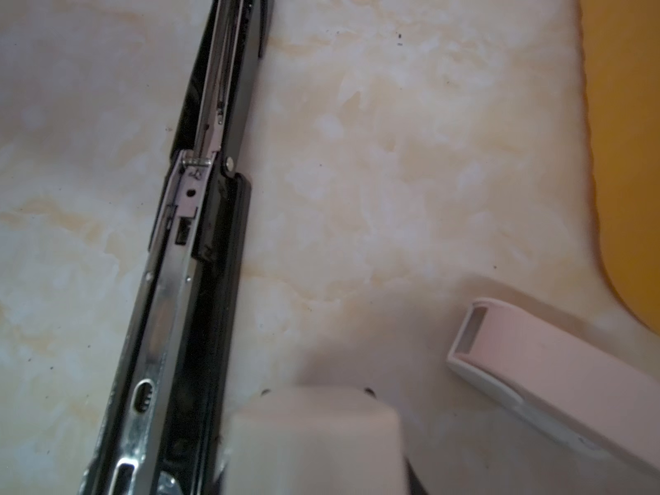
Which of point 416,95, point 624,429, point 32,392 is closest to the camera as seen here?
point 624,429

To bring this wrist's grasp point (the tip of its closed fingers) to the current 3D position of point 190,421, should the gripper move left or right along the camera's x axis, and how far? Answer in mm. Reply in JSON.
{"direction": "left", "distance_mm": 46}

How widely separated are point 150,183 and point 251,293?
0.259ft

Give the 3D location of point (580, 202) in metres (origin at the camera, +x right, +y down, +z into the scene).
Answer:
(0.120, -0.021, 0.141)

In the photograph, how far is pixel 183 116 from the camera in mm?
121

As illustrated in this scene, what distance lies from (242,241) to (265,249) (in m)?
0.012

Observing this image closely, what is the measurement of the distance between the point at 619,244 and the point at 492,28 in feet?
0.442

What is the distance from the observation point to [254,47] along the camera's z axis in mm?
148

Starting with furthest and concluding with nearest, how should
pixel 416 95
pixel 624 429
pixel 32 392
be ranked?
pixel 416 95 → pixel 32 392 → pixel 624 429

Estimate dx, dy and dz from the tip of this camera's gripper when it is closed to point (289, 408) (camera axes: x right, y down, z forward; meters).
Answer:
(-0.005, -0.007, -0.015)

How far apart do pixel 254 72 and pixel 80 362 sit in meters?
0.158

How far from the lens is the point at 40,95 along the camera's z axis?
0.156 m

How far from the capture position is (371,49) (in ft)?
0.548

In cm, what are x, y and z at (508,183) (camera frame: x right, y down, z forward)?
(8.8, -3.0, 14.3)

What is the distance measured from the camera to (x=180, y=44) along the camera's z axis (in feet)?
0.548

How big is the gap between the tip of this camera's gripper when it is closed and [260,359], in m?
0.034

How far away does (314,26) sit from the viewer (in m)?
0.172

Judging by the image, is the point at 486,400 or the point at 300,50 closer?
the point at 486,400

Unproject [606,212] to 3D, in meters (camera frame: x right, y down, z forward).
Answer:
(0.120, -0.014, 0.128)

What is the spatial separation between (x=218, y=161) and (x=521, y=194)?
14.3 centimetres

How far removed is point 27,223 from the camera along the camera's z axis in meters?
0.134

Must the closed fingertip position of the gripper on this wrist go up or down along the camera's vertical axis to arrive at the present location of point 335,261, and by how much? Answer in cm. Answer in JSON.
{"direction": "up", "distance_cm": 4.4}

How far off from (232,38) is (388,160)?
0.096m

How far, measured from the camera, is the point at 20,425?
0.109 meters

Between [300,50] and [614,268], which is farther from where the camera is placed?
[300,50]

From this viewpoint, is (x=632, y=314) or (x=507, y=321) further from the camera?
(x=632, y=314)

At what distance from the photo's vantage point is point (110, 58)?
164mm
